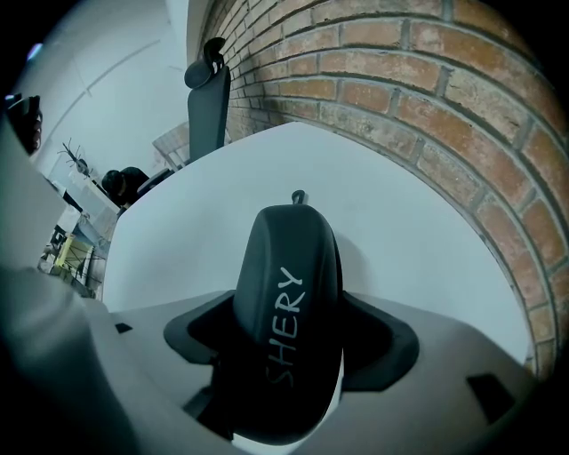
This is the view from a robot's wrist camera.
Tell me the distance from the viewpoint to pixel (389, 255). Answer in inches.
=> 4.6 in.
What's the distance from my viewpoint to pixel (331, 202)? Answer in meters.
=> 0.161 m.
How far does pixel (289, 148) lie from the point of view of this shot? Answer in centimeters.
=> 24.8 cm.
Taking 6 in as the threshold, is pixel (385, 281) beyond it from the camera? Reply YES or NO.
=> NO.
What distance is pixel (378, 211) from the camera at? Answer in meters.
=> 0.146 m.
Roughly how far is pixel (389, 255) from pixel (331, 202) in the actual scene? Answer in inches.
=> 3.6 in.
